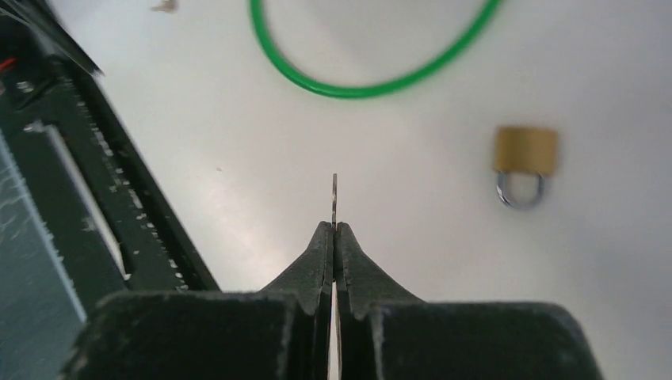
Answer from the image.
[INFO] the surface at (602, 304) depth: 27.5 cm
[INFO] the surface at (70, 299) farther than the surface at (582, 77) by: 8.2 cm
[INFO] the surface at (588, 36) camera distance: 30.7 cm
[INFO] camera proximity the surface at (543, 186) vs the surface at (232, 38): the surface at (543, 186)
